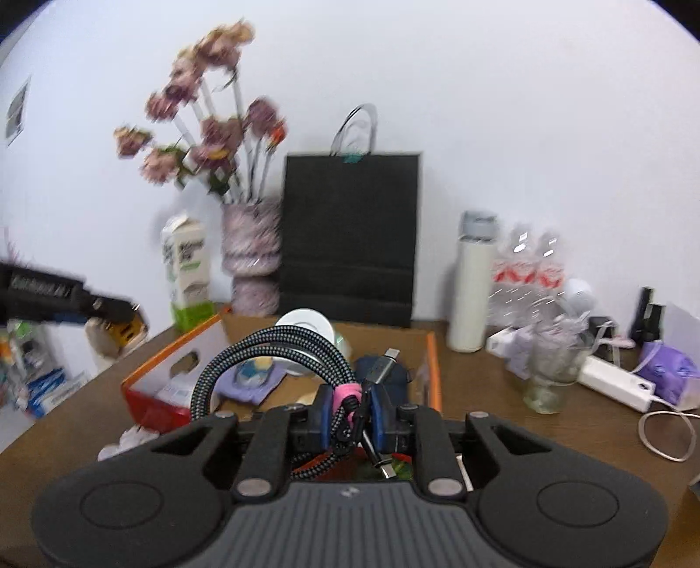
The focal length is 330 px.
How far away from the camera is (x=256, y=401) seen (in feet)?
1.22

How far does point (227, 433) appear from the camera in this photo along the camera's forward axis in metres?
0.08

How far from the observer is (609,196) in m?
0.49

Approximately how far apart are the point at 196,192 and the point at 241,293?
311 mm

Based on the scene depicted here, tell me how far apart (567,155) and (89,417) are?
922 mm

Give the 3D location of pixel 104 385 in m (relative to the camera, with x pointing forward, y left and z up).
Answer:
(0.385, 0.380, -0.109)

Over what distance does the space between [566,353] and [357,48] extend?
0.67m

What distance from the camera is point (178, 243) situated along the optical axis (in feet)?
1.70

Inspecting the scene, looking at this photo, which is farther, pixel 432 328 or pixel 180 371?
pixel 432 328

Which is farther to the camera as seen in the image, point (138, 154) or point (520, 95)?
point (138, 154)

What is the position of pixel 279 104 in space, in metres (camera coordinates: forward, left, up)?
(0.578, 0.156, 0.450)

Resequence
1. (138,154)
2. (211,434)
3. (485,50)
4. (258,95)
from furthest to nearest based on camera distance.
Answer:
(138,154) > (258,95) > (485,50) > (211,434)

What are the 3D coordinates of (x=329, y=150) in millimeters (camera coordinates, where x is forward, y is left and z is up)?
(596, 45, 331)

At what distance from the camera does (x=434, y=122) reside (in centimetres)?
53.3

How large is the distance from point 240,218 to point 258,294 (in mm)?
157

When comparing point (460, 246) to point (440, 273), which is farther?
point (440, 273)

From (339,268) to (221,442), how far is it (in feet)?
1.67

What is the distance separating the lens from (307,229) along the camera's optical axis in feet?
1.84

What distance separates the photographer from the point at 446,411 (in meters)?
0.38

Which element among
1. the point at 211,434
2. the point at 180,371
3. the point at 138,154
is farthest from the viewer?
the point at 138,154

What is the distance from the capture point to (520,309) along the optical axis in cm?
58.2

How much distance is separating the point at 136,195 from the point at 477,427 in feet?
3.27

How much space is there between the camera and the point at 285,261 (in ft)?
1.93
